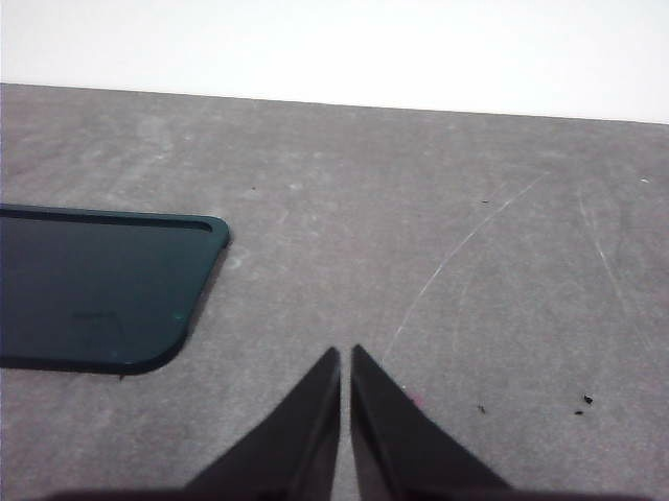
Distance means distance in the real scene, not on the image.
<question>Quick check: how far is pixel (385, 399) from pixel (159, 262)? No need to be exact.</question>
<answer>11 inches</answer>
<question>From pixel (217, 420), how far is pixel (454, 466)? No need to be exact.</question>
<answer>8 inches</answer>
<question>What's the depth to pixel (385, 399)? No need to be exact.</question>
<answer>4 inches</answer>
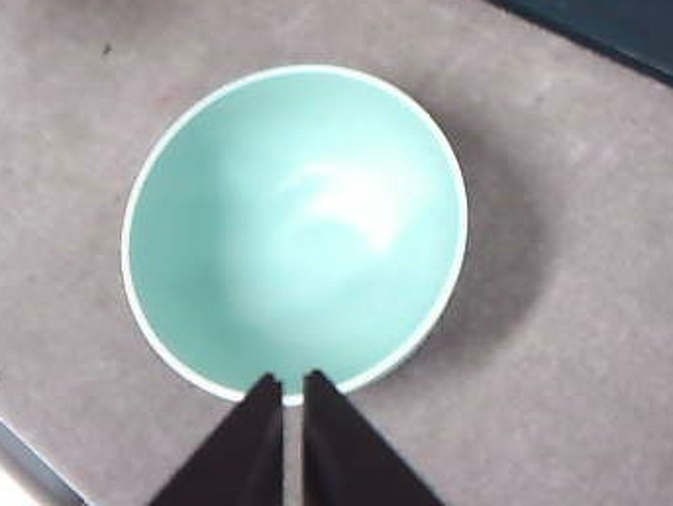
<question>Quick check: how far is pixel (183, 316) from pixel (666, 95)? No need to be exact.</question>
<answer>8 inches</answer>
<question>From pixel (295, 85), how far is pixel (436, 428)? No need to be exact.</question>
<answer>5 inches</answer>
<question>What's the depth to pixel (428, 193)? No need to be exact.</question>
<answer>13 inches</answer>
